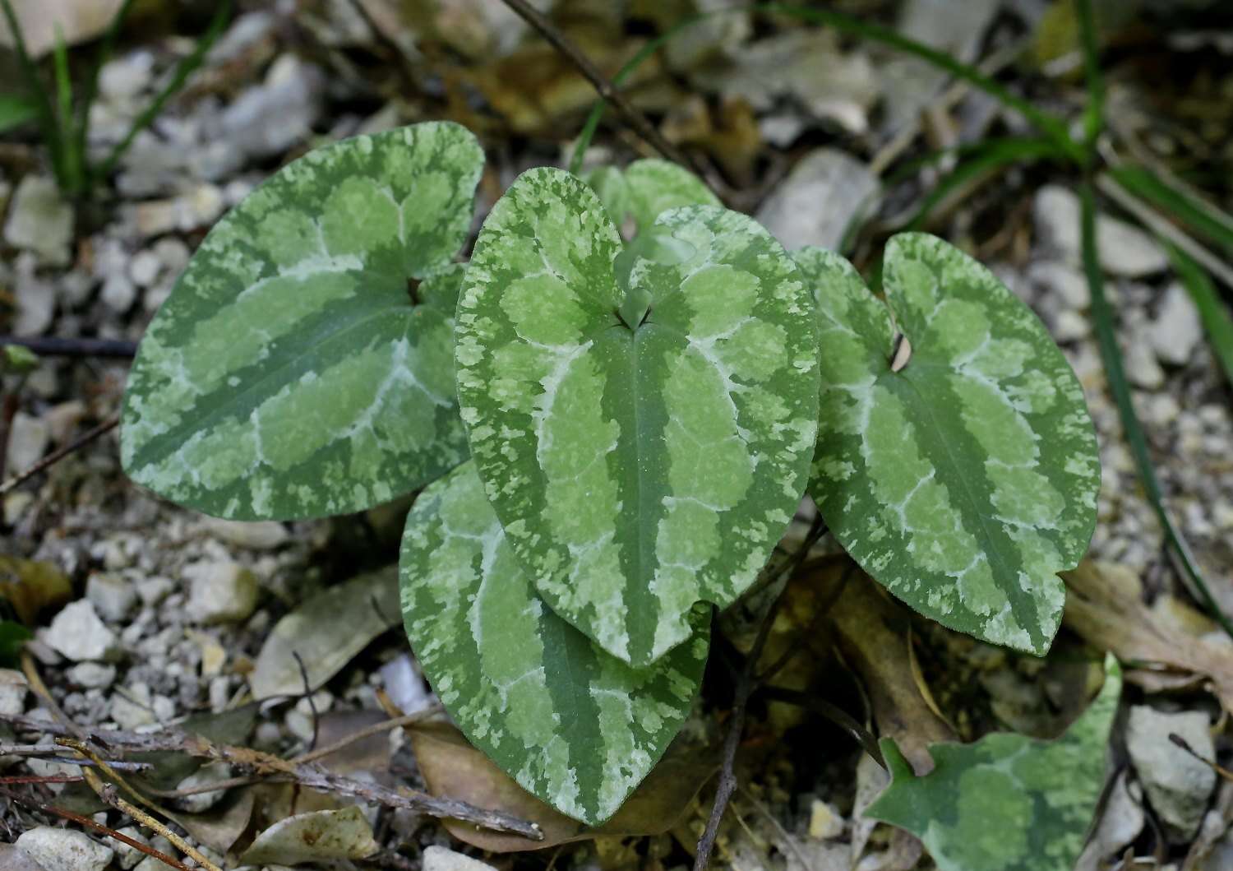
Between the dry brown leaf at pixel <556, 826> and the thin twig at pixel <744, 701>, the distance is 37 mm.
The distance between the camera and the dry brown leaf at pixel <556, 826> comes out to 268 mm.
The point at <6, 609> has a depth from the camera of 293 mm.
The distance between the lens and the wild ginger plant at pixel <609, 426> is 251 mm.
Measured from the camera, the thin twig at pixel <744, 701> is 276 mm away.
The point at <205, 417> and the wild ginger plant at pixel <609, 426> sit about 71 mm from each other.
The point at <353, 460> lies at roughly 274 mm from the camera.
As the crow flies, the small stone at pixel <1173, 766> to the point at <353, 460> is 151 mm.
